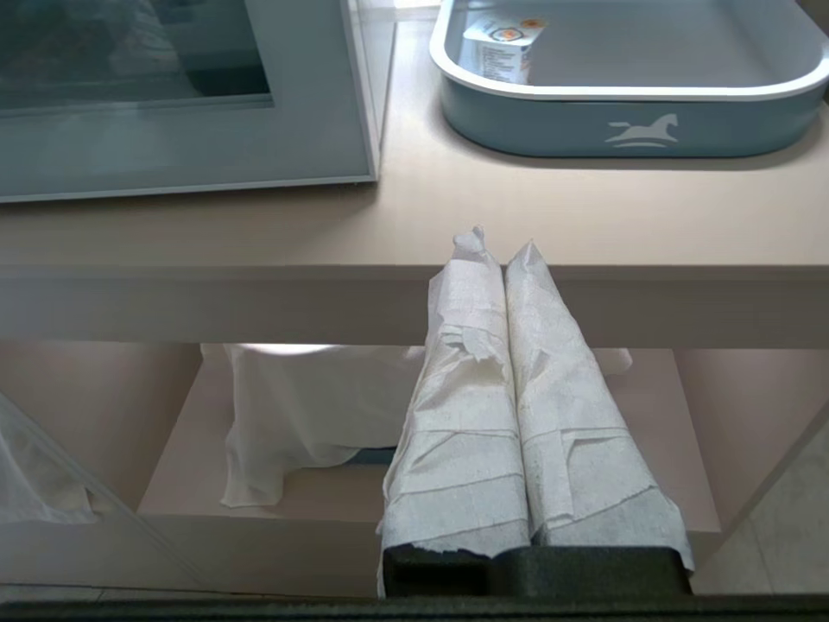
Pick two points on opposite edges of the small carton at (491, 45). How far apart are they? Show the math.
Physical size ≈ 6.1 cm
Edges: (463, 40), (528, 52)
Size in pixels = √((528 - 463)² + (52 - 40)²) = 66 px
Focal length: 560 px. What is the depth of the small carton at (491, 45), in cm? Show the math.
Depth = focal length · physical size / size in pixels = 560 · 6.1 / 66 = 51.8 cm
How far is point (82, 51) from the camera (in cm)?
36.4
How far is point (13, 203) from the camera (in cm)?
46.1
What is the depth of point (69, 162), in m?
0.420
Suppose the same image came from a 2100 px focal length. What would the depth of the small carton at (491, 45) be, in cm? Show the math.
Depth = focal length · physical size / size in pixels = 2100 · 6.1 / 66 = 194.1 cm
